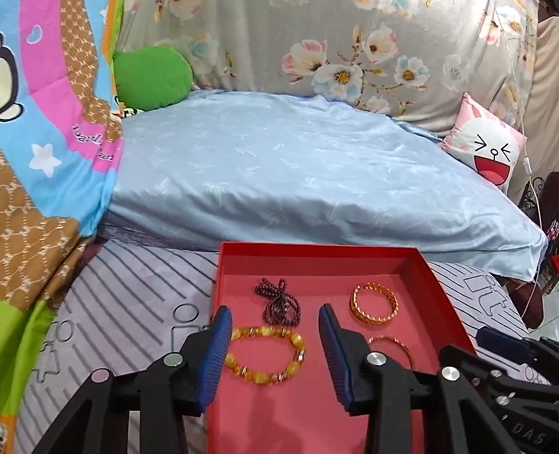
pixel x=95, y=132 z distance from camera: 38.6 cm
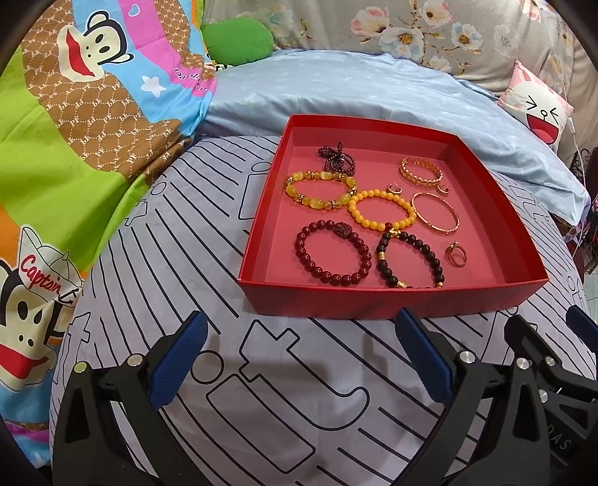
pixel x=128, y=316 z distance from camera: 15.2 cm
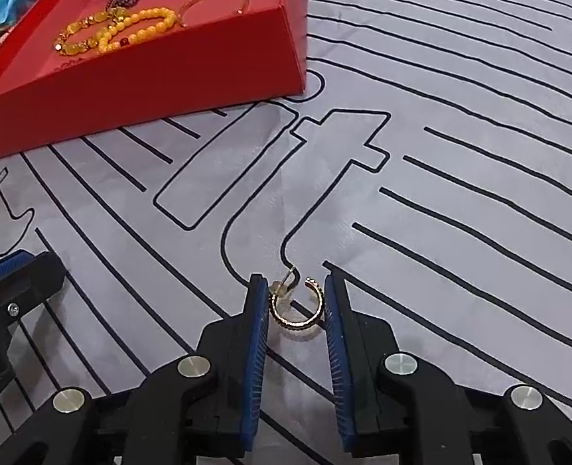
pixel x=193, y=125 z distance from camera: 20.1 cm
